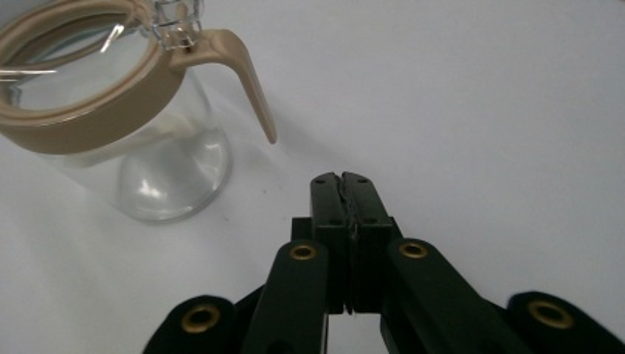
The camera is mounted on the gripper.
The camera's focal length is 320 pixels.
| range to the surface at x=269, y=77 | 9.6 in. |
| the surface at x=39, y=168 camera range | 8.5 in. |
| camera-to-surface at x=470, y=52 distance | 9.7 in. |
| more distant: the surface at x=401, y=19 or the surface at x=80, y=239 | The surface at x=401, y=19. |
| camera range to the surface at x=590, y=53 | 9.5 in. |
